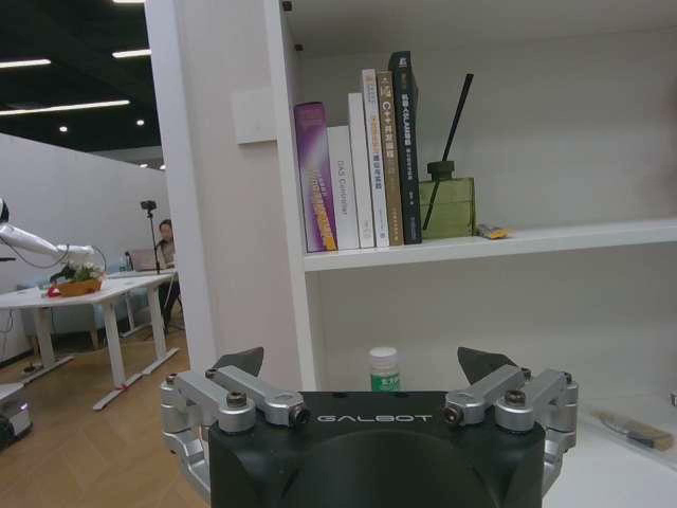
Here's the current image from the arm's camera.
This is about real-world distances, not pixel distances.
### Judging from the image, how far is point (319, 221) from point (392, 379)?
I get 9.4 in.

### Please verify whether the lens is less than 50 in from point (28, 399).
no

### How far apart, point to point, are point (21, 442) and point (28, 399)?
It comes to 29.7 in.

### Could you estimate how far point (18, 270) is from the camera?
146.4 in or so.

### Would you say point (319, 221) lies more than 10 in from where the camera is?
yes

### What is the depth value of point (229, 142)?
It's about 29.8 in away.

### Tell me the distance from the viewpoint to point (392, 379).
Close to 22.4 in.

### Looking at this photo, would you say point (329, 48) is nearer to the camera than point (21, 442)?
yes

